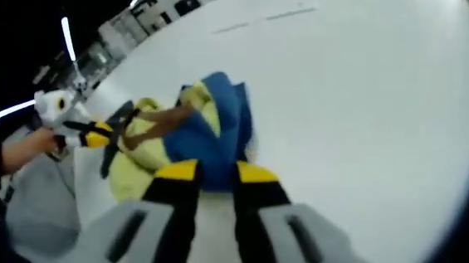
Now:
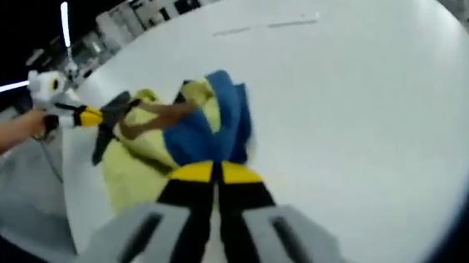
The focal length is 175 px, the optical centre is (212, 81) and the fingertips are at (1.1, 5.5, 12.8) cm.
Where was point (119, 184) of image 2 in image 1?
[125, 195]
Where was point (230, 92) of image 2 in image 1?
[228, 93]
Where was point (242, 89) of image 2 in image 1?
[241, 89]
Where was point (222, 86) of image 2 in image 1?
[219, 88]
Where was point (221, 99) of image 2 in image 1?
[218, 101]
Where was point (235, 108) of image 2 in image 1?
[234, 109]
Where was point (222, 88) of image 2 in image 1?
[219, 90]
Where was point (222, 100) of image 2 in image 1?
[220, 103]
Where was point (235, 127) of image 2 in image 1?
[236, 128]
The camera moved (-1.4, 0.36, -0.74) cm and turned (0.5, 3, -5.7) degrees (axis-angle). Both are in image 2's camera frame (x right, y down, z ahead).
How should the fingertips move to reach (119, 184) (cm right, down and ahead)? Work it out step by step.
Match in image 1: (125, 195)
Lens distortion: too large to triangulate
Depth ~ 16.4 cm
Right of the camera ~ -11.4 cm
Down from the camera ~ 12.7 cm
Offset = (right, down, depth) - fingertips = (-11.4, 12.7, 16.4) - (1.1, 5.5, 12.8) = (-12.5, 7.2, 3.6) cm
Between the fingers? no
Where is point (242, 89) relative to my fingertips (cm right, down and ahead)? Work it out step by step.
Match in image 1: (241, 89)
Lens distortion: small
Corrected for the turn = (241, 89) rotated by (-0.5, -3, 5.7) degrees = (231, 93)
Parallax in x = 231 - 242 = -11 px
Pixels from centre = 231 - 212 = 19 px
Depth = (focal length * move right - pixels from centre * move ahead) / parallax = (175 * (-1.4) - 19 * (-0.74)) / (-11) = (-245 - (-14.06)) / (-11) = -230.94 / (-11) = 21.0 cm
Right of the camera ~ 3.5 cm
Down from the camera ~ 1.1 cm
Offset = (right, down, depth) - fingertips = (3.5, 1.1, 21.0) - (1.1, 5.5, 12.8) = (2.4, -4.4, 8.2) cm
Between the fingers? no
